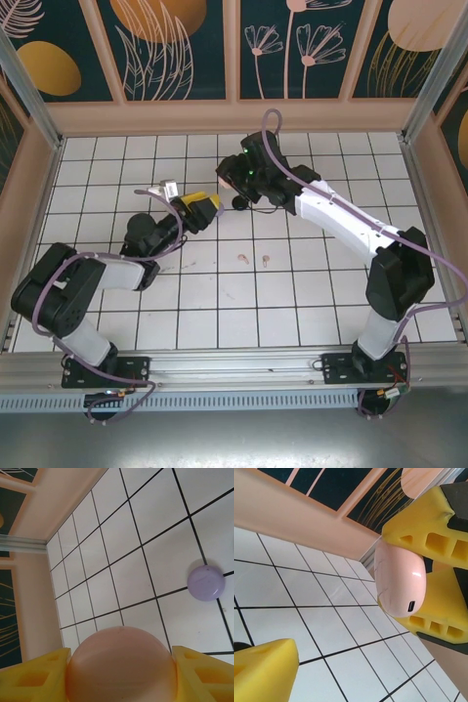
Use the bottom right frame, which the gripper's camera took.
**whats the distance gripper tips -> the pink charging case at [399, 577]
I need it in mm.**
35

